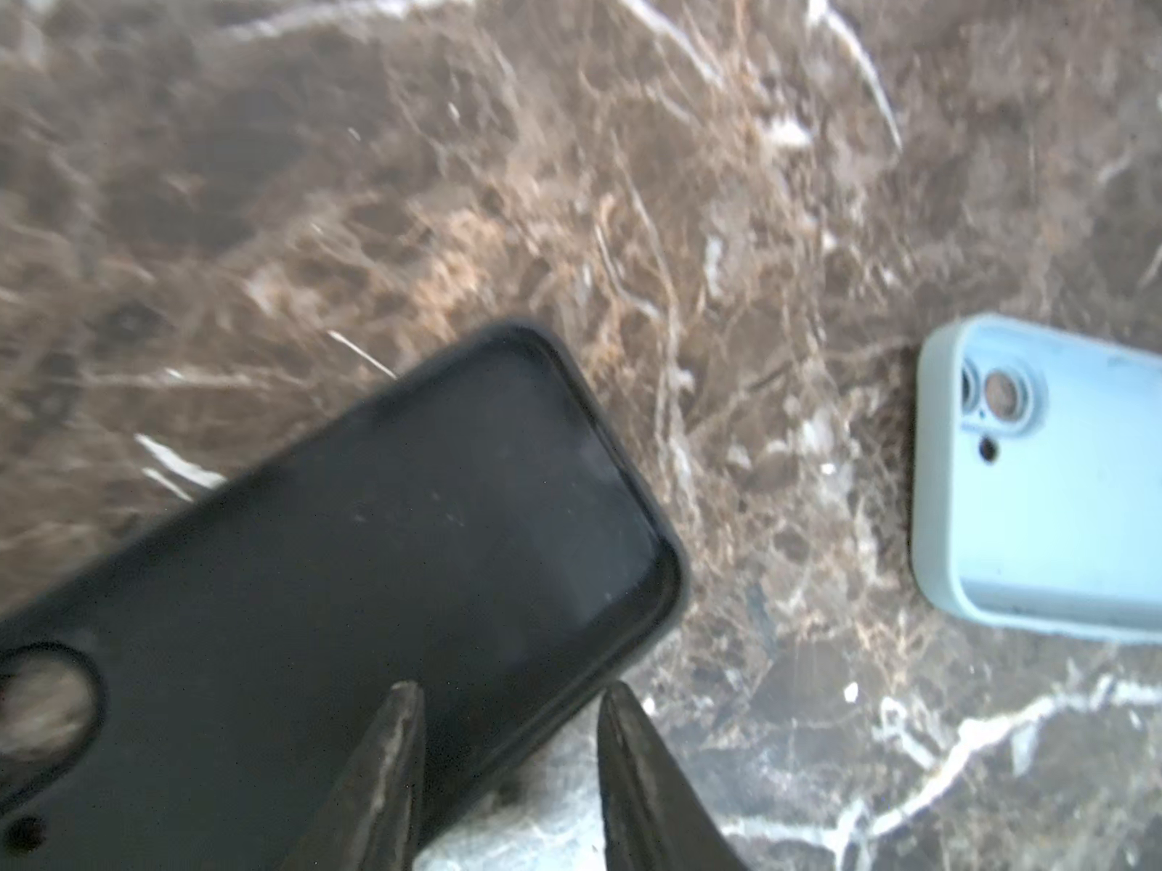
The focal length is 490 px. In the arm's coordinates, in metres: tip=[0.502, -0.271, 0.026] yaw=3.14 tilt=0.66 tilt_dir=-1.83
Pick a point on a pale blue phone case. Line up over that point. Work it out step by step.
Pale blue phone case: at (1063, 481)
Going straight down, the gripper lands at: (499, 703)
Gap right in the image ≈ 0.163 m
Gap up in the image ≈ 0.043 m
Image right, in the arm's axes = (cos(yaw), sin(yaw)) = (cos(3.14), sin(3.14)) = (-1.000, 0.002)
Image up, in the arm's axes = (-sin(yaw), cos(yaw)) = (-0.002, -1.000)
Move = gap right × image right + gap up × image up = 0.163 × (-1.000, 0.002) + 0.043 × (-0.002, -1.000) = (-0.163, -0.043) m
Target = tip + move = (0.502, -0.271) + (-0.163, -0.043) = (0.339, -0.314) m
Distance to move = √((-0.163)² + (-0.043)²) = 0.169 m
Lined up before moving (within 0.02 m)? 0.169 ≥ 0.02, so no
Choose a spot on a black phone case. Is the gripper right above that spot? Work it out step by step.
Black phone case: at (347, 565)
Going straight down, the gripper lands at: (499, 703)
Gap right in the image ≈ -0.031 m
Gap up in the image ≈ 0.027 m
Image right, in the arm's axes = (cos(yaw), sin(yaw)) = (cos(3.14), sin(3.14)) = (-1.000, 0.002)
Image up, in the arm's axes = (-sin(yaw), cos(yaw)) = (-0.002, -1.000)
Move = gap right × image right + gap up × image up = -0.031 × (-1.000, 0.002) + 0.027 × (-0.002, -1.000) = (0.031, -0.027) m
Target = tip + move = (0.502, -0.271) + (0.031, -0.027) = (0.533, -0.298) m
Distance to move = √(0.031² + (-0.027)²) = 0.041 m
Lined up (within 0.02 m)? 0.041 ≥ 0.02, so no
